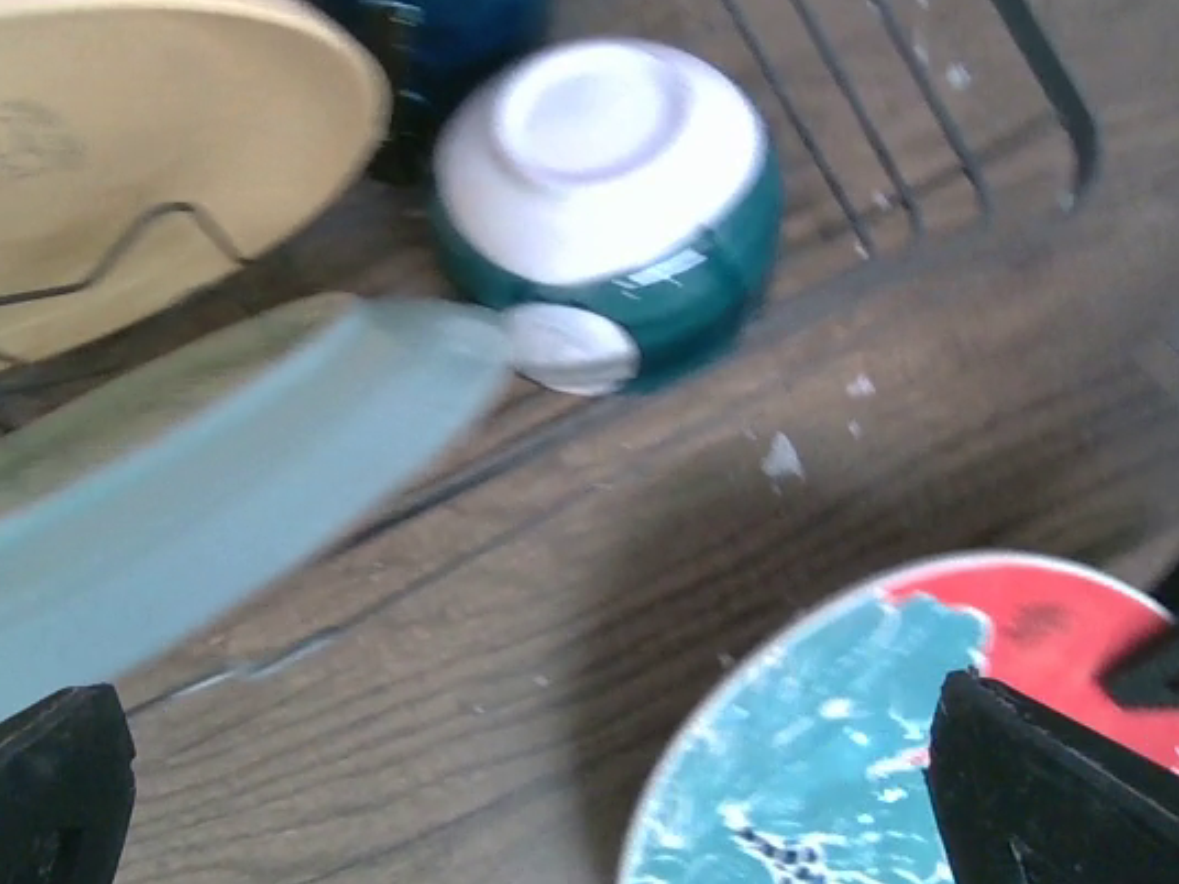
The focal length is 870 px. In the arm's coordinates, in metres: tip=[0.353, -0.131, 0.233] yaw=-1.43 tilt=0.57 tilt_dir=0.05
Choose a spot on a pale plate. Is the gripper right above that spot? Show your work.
Pale plate: at (115, 524)
Going straight down, the gripper lands at: (495, 596)
Offset right in the image ~ -0.067 m
Offset up in the image ~ 0.025 m
Image right, in the arm's axes = (cos(yaw), sin(yaw)) = (cos(-1.43), sin(-1.43)) = (0.140, -0.990)
Image up, in the arm's axes = (-sin(yaw), cos(yaw)) = (0.990, 0.140)
Move = offset right * image right + offset up * image up = -0.067 * (0.140, -0.990) + 0.025 * (0.990, 0.140) = (0.015, 0.070) m
New position = tip + move = (0.353, -0.131) + (0.015, 0.070) = (0.368, -0.061) m
Distance to move = sqrt(0.015**2 + 0.070**2) = 0.072 m
Lined up (within 0.02 m)? 0.072 >= 0.02, so no
